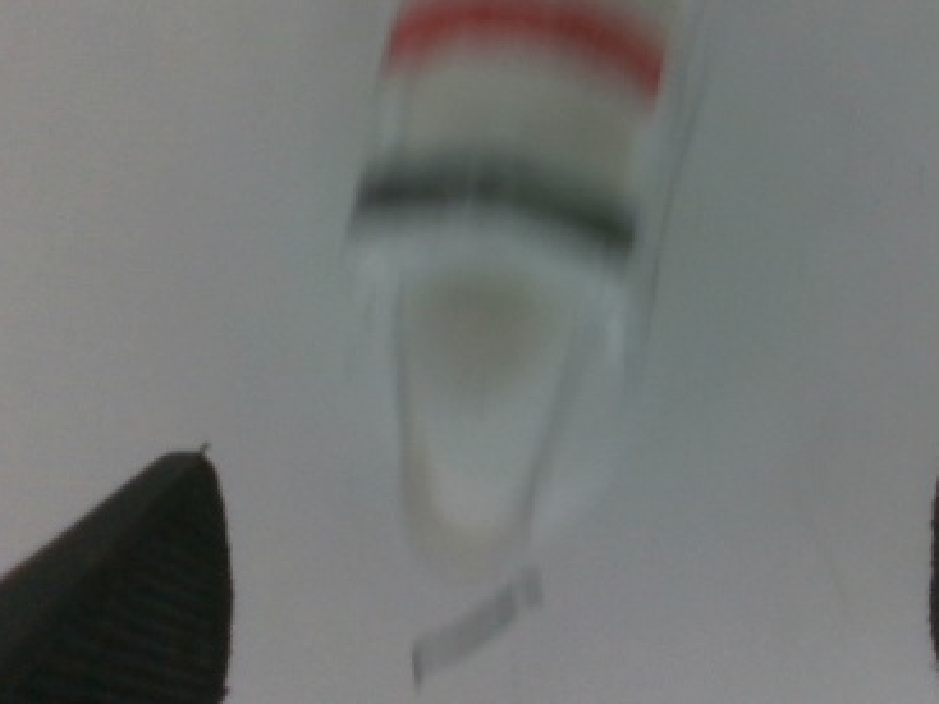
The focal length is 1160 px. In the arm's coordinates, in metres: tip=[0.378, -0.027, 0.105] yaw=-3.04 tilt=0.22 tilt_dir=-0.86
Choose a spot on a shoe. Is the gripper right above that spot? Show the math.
Shoe: pixel (515, 193)
Going straight down, the gripper lands at: (629, 316)
Gap right in the image ≈ -0.016 m
Gap up in the image ≈ 0.025 m
Image right, in the arm's axes = (cos(yaw), sin(yaw)) = (cos(-3.04), sin(-3.04)) = (-0.995, -0.101)
Image up, in the arm's axes = (-sin(yaw), cos(yaw)) = (0.101, -0.995)
Move = gap right × image right + gap up × image up = -0.016 × (-0.995, -0.101) + 0.025 × (0.101, -0.995) = (0.018, -0.023) m
Target = tip + move = (0.378, -0.027) + (0.018, -0.023) = (0.396, -0.050) m
Length of the move = √(0.018² + (-0.023)²) = 0.029 m
Lined up (within 0.02 m)? 0.029 ≥ 0.02, so no
